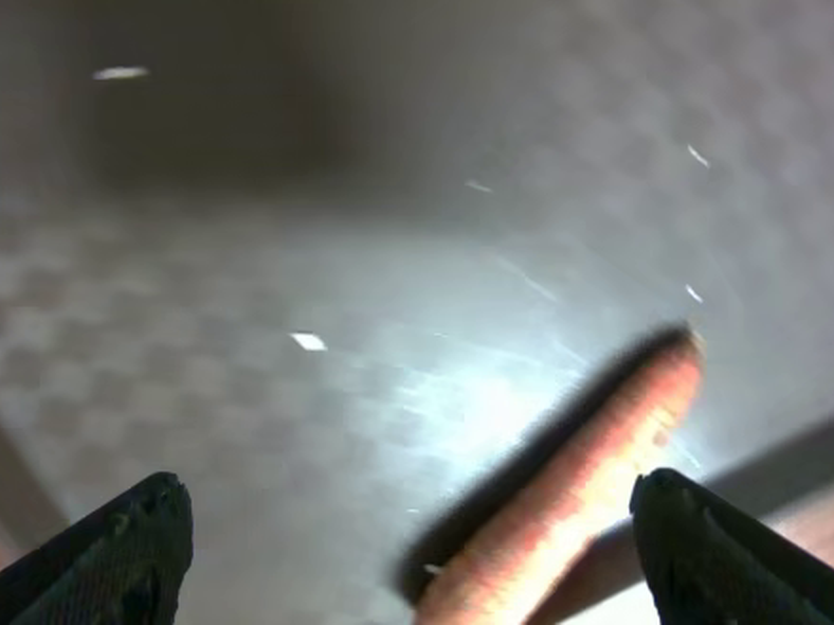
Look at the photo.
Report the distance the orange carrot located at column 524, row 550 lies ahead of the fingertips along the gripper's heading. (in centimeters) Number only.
5.8
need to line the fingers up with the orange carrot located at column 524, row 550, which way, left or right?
right
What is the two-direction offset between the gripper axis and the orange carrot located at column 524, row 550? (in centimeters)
3.5 right; 7.9 down
